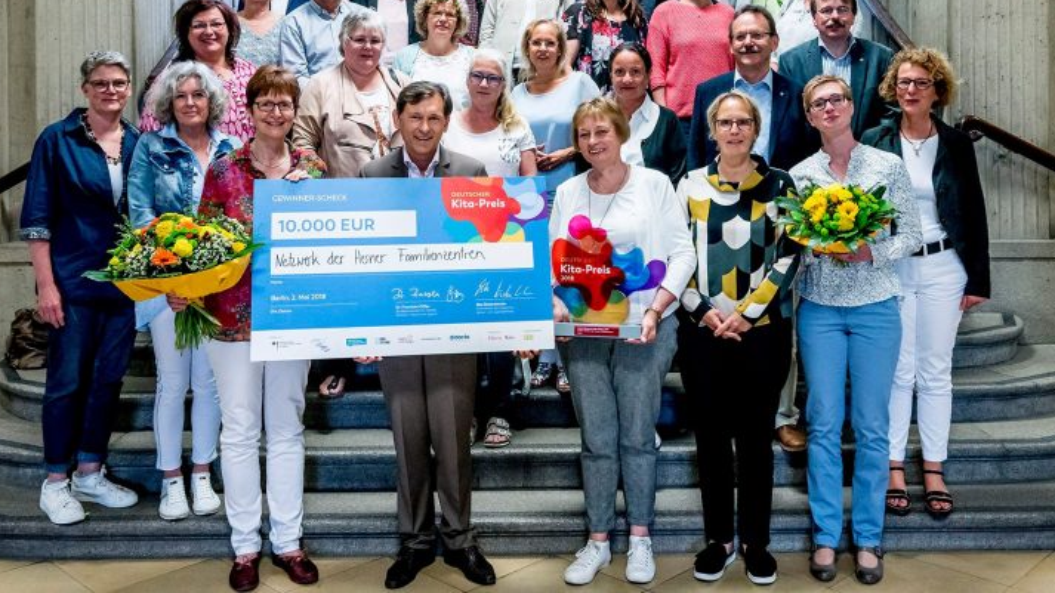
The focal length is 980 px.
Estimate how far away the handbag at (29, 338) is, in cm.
512.1
